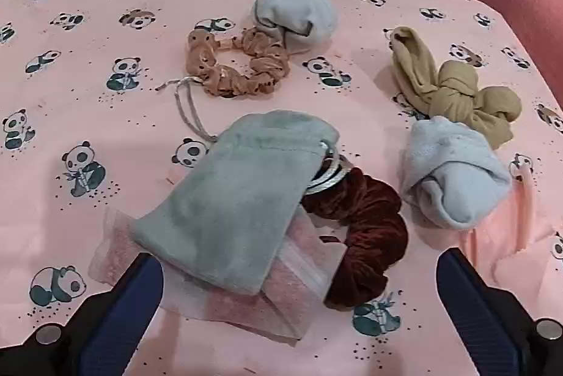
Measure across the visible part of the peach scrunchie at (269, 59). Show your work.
True span ≈ 7.0 cm
Edge pixels: (185, 63), (289, 63)
Span in pixels = 289 − 185 = 104 px
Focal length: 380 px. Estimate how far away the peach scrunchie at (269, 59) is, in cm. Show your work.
Distance from the camera = focal length × true span ÷ span in pixels = 380 × 7.0 ÷ 104 = 25.6 cm
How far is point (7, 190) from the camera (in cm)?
17.4
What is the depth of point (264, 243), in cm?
14.8
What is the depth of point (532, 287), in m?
0.182
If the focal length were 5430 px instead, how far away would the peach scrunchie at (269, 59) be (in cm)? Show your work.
Distance from the camera = focal length × true span ÷ span in pixels = 5430 × 7.0 ÷ 104 = 365.5 cm
